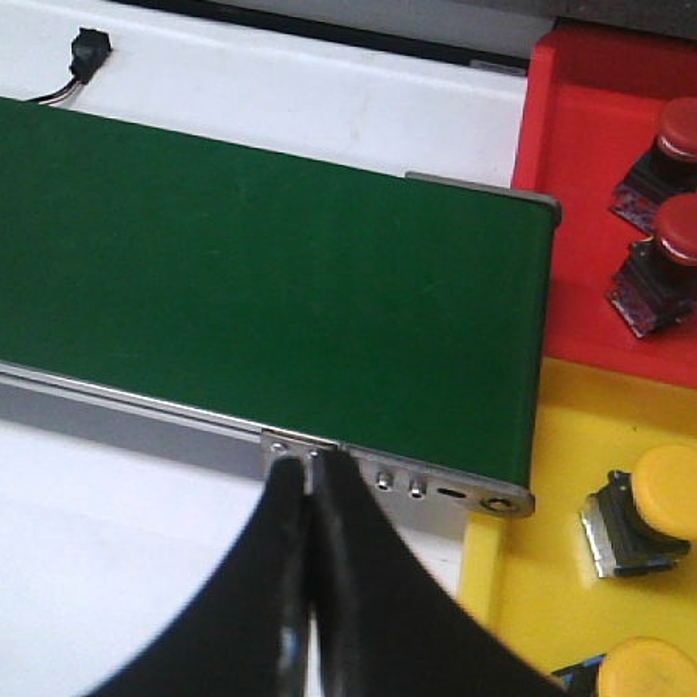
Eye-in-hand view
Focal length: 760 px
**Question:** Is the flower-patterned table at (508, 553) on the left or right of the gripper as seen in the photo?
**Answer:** I don't see a flower-patterned table.

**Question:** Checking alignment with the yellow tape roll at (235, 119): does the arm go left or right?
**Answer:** The camera can't see the yellow tape roll from here.

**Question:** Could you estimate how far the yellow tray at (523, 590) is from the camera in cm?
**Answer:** I'd say 34.6 cm.

